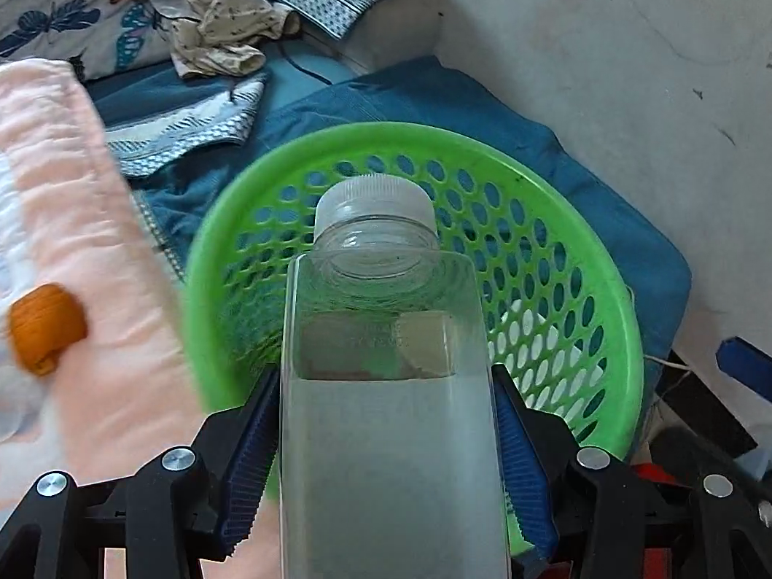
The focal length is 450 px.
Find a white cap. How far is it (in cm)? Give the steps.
Location: (376, 194)
Endpoints: (315, 207), (430, 201)
Span in pixels = sqrt((430 - 315)^2 + (207 - 201)^2) = 115 px
Physical span ≈ 3.5 cm
Depth = focal length * physical span / span in pixels = 450 * 3.5 / 115 = 13.7 cm
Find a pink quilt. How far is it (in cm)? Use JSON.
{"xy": [16, 147], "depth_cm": 25.3}
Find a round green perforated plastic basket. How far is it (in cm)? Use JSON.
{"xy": [558, 309], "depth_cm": 32.1}
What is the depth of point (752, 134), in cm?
53.7
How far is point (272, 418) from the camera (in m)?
0.102
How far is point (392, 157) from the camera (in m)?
0.313
